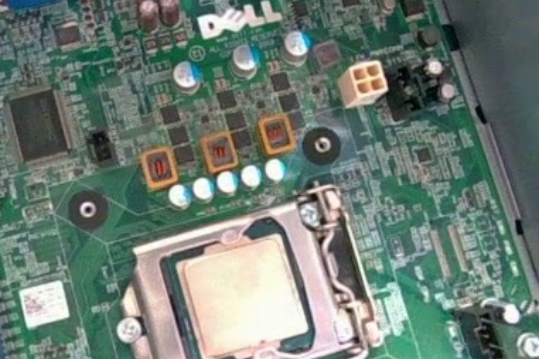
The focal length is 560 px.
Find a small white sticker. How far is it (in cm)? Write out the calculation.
Position in the image: (43, 300)
Edge pixels: (23, 310), (65, 298)
Apparent size = sqrt((65 - 23)^2 + (310 - 298)^2) = 44 px
Physical size ≈ 1.3 cm
Depth = focal length * physical size / apparent size = 560 * 1.3 / 44 = 16.5 cm
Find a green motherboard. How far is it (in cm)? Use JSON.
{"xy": [58, 95], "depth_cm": 17.3}
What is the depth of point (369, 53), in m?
0.18
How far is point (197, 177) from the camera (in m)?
0.17
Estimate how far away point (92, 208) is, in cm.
17.1
